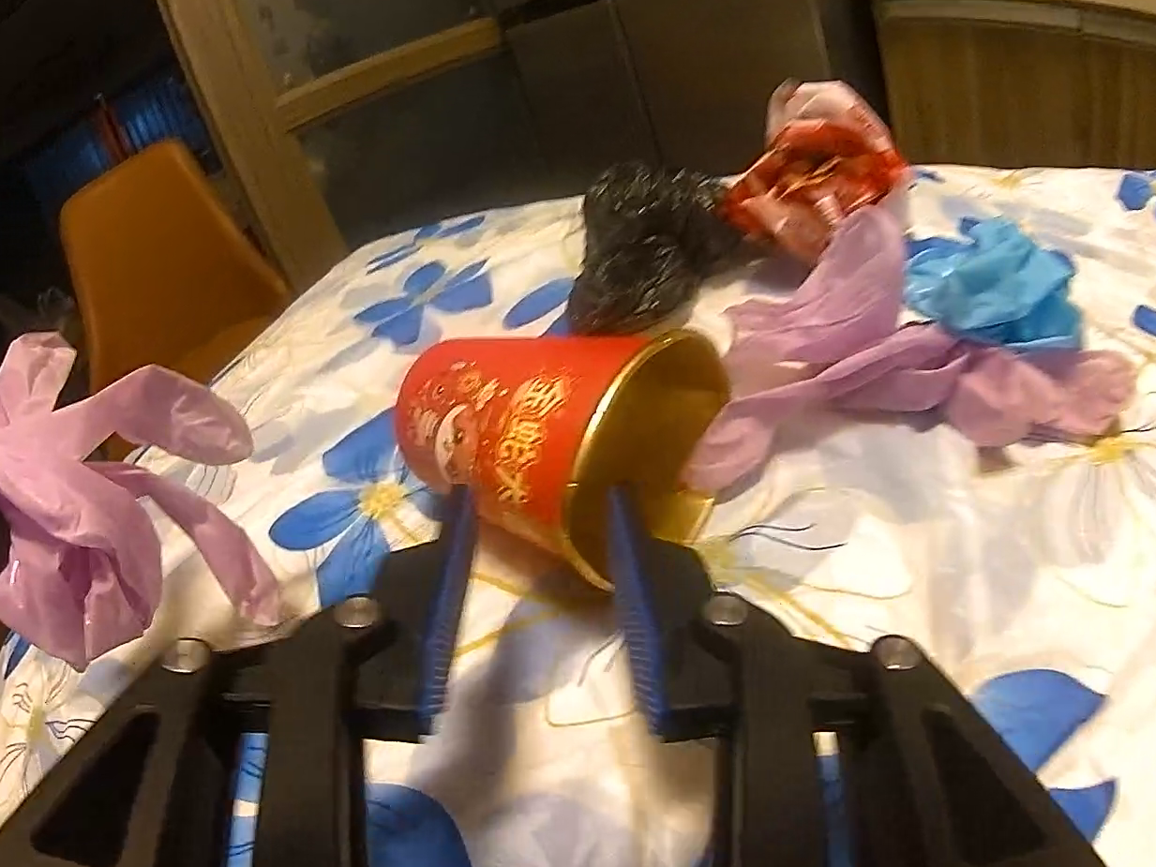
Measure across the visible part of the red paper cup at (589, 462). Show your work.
Physical span ≈ 7.9 cm
Opposite edges: (412, 468), (687, 459)
Apparent span = √((687 - 412)² + (468 - 459)²) = 275 px
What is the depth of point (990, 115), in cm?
55.4
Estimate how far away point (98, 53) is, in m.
2.991
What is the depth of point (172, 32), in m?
0.774
